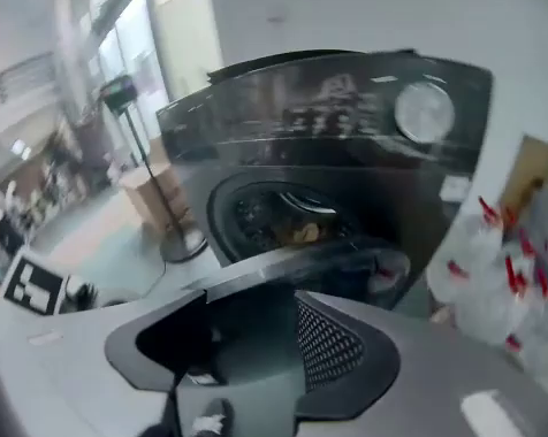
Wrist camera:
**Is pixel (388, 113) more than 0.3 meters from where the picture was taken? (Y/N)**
N

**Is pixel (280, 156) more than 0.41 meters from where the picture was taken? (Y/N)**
N

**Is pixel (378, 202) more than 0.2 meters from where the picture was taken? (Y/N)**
Y

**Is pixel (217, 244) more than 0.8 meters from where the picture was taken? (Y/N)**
N

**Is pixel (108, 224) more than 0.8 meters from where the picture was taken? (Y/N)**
Y

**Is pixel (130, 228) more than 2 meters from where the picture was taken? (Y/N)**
N

